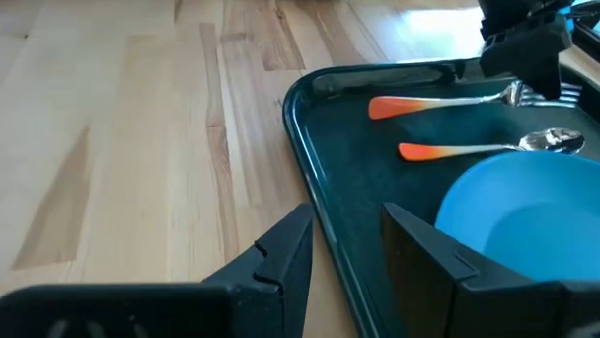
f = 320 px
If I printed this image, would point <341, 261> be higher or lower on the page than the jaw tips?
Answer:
Lower.
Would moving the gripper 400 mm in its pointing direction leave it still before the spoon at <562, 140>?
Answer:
No.
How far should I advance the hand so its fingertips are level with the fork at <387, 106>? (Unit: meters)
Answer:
0.206 m.
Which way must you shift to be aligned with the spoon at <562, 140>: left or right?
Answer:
Right.
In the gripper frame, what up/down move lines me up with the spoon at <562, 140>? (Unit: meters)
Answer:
Down by 0.026 m.
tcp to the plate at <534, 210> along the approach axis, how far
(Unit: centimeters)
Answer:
12.0 cm.
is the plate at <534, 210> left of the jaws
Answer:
No.
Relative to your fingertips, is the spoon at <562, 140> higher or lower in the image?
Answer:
Higher.
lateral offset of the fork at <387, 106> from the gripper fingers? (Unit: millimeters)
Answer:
Right by 52 mm.
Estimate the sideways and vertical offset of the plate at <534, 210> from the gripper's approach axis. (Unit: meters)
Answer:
Right by 0.153 m, down by 0.065 m.
